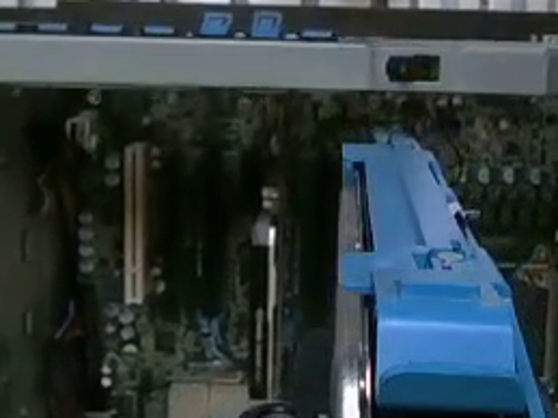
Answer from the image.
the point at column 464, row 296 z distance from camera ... 12.2 cm
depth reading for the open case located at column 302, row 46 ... 30.6 cm
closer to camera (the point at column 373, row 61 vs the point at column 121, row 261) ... the point at column 373, row 61
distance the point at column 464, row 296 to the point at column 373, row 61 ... 19.6 cm
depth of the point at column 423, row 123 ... 45.6 cm
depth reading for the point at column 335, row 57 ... 30.6 cm
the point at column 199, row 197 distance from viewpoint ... 47.1 cm
